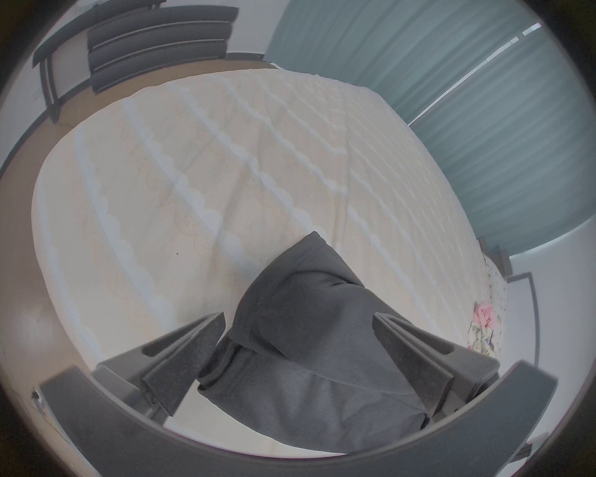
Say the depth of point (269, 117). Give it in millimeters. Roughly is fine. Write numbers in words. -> Two hundred twenty millimetres
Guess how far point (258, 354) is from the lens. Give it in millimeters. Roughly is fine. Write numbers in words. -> One hundred eleven millimetres
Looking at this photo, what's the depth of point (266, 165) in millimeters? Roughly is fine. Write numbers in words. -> One hundred eighty-three millimetres
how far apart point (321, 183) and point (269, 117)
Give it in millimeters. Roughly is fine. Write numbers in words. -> One hundred forty-two millimetres
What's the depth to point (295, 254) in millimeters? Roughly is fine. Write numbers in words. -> One hundred fifty-four millimetres
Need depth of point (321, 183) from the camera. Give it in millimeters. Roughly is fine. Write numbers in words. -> Two hundred twelve millimetres
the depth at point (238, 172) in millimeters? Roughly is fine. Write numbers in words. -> One hundred sixty-three millimetres
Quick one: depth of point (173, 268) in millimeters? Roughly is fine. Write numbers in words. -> One hundred nine millimetres
